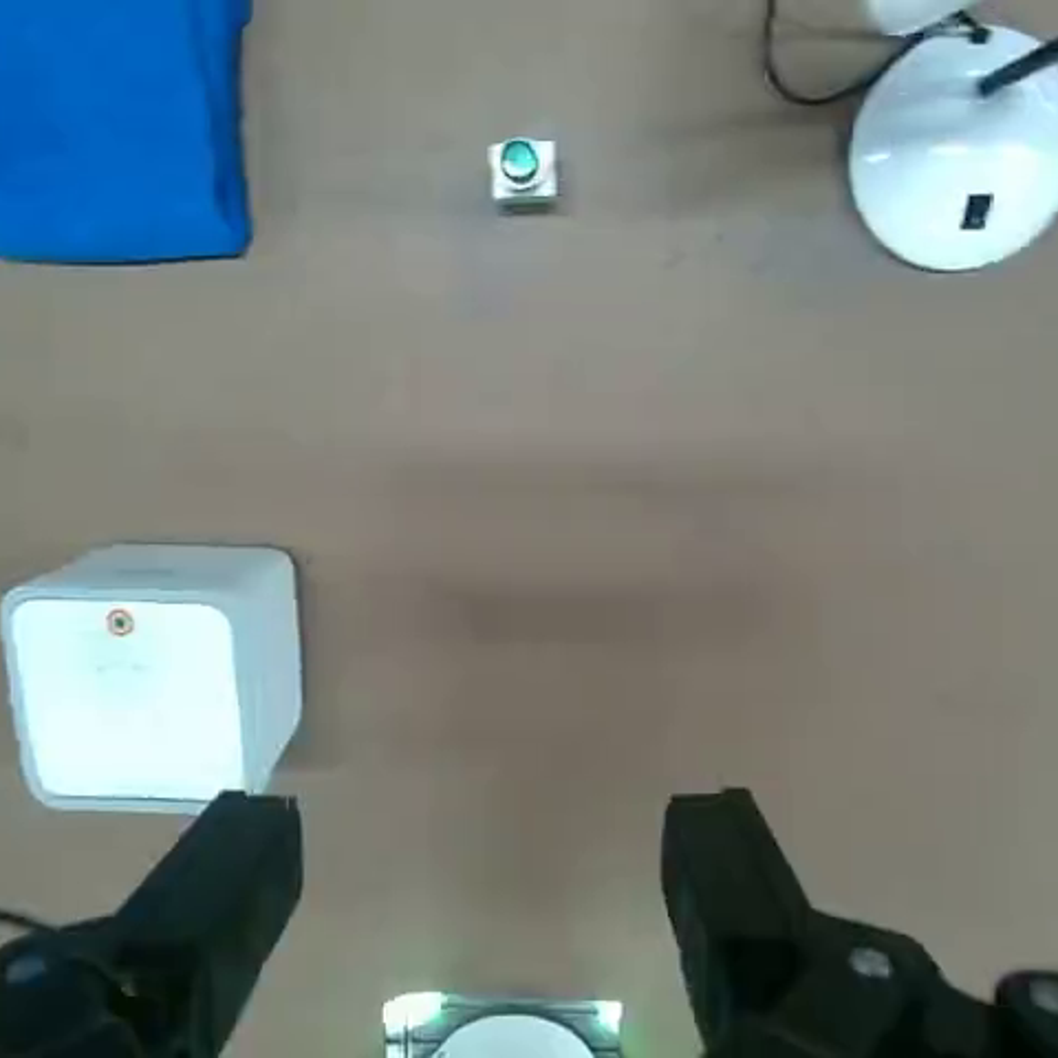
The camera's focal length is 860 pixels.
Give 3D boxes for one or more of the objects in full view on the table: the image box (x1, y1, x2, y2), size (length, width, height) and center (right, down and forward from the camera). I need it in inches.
1. white plastic box: [487, 137, 560, 212]; [1.4, 1.3, 2.8]; [-0.1, -8.3, 20.0] in
2. white plastic box: [0, 544, 302, 811]; [6.0, 5.9, 4.6]; [-9.4, 3.5, 22.5] in

